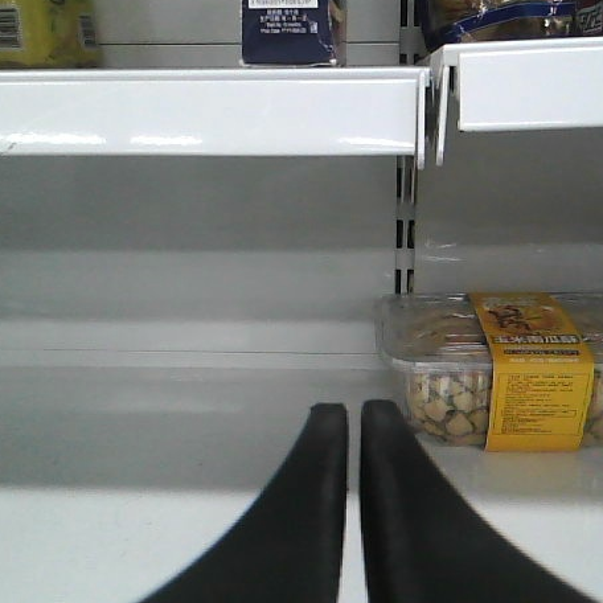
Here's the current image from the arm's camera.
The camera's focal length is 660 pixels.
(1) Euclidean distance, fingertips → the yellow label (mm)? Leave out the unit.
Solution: 387
